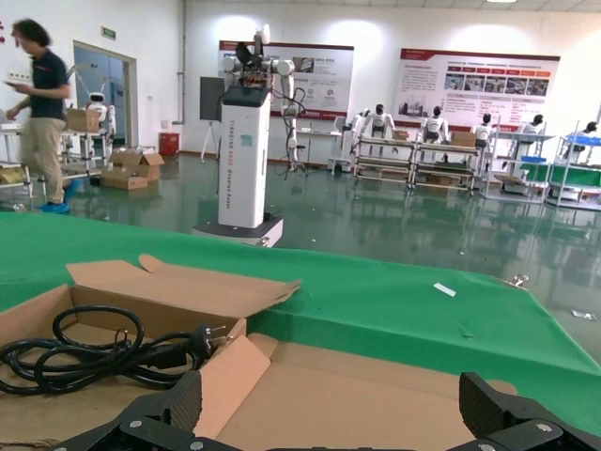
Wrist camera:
Question: is the spot at pixel (x=241, y=99) more distant from the lens than the spot at pixel (x=409, y=113)
Answer: nope

Question: is the spot at pixel (x=425, y=178) more distant from the lens than the spot at pixel (x=148, y=384)
Answer: yep

Question: is the spot at pixel (x=198, y=367) more distant from the lens than the spot at pixel (x=548, y=248)
Answer: nope

Question: Estimate the camera's range to the spot at pixel (x=574, y=271).
Answer: 3.15 metres

